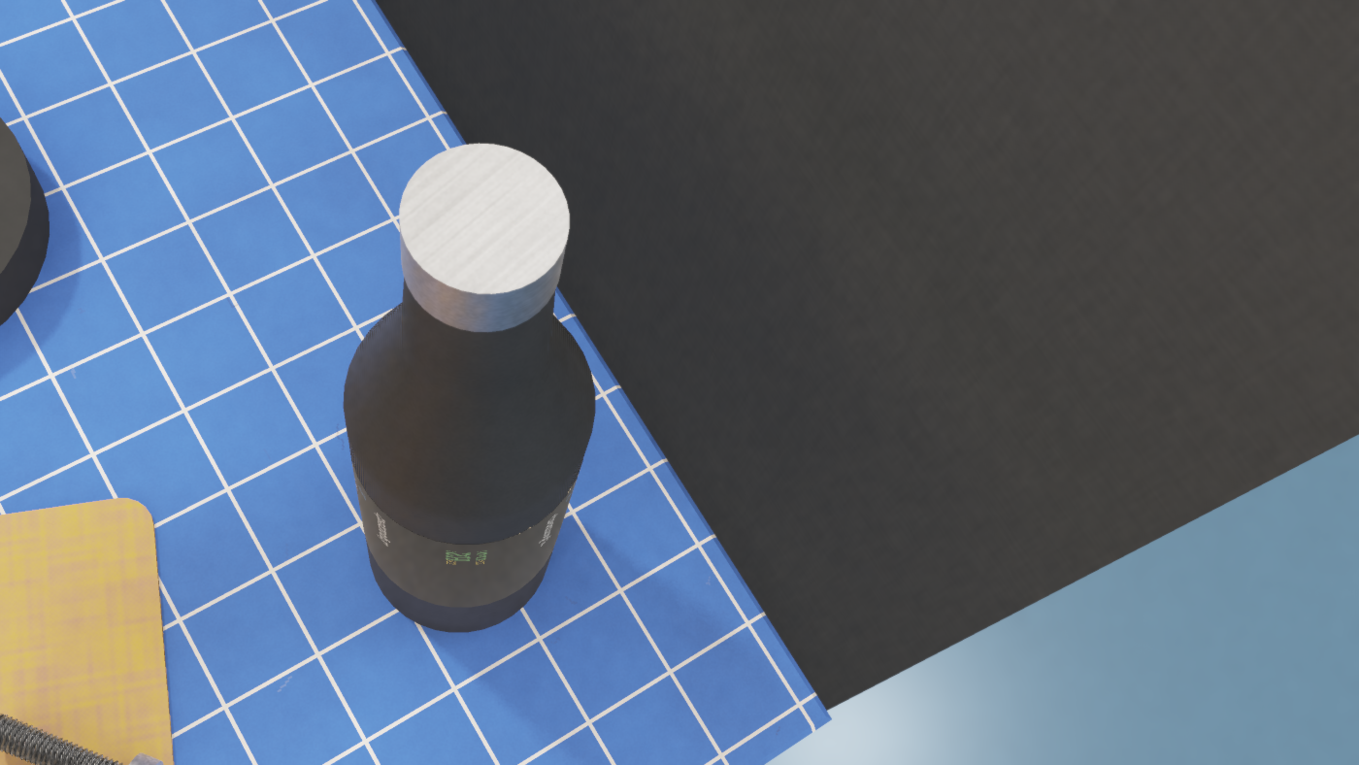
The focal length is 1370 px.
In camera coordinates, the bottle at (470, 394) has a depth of 28.1 cm.
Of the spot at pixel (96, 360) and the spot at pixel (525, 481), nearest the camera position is the spot at pixel (525, 481).
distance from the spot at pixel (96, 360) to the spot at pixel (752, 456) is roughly 41.6 cm
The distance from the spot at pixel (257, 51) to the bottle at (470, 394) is 28.3 cm.
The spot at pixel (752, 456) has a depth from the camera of 79.5 cm.
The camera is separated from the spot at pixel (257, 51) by 50.9 cm.
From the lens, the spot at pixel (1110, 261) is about 43.9 cm away.
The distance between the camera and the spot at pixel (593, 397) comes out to 33.2 cm.
